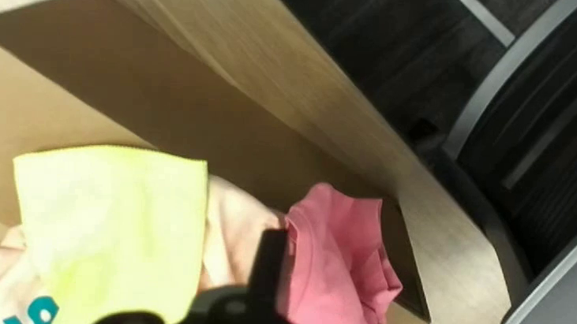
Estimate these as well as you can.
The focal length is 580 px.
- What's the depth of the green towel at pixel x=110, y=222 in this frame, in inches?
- About 18.0 in from the camera.
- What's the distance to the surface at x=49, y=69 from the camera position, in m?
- Looks like 0.472 m.
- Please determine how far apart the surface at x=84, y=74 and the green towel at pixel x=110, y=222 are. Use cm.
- Close to 13.1 cm.
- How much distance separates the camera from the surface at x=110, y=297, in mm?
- 452 mm from the camera.
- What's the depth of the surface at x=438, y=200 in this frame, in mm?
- That's 766 mm.
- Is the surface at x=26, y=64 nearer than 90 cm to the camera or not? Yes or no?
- yes
